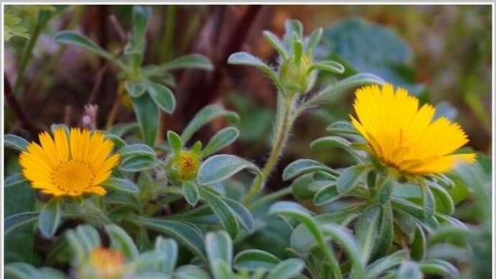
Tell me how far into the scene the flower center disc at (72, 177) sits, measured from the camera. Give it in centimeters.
approximately 39.4 centimeters
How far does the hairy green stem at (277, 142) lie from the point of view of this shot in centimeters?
approximately 42.3 centimeters
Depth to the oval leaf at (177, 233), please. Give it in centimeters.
approximately 41.3 centimeters
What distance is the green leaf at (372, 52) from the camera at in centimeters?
approximately 62.7 centimeters
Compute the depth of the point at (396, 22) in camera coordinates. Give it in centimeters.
approximately 68.8 centimeters
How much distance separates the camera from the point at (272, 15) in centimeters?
approximately 63.5 centimeters
